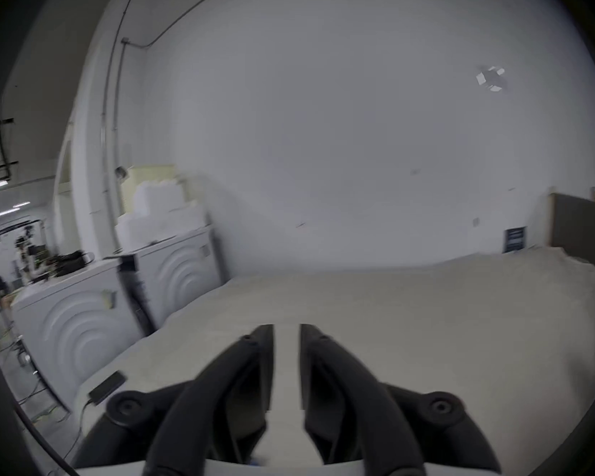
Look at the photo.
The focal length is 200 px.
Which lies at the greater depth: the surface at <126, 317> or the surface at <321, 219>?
The surface at <321, 219>
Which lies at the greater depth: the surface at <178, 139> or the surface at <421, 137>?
The surface at <178, 139>
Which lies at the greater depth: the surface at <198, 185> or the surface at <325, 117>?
The surface at <198, 185>
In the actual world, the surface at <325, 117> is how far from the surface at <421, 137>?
512 mm
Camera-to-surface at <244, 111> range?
1094 mm
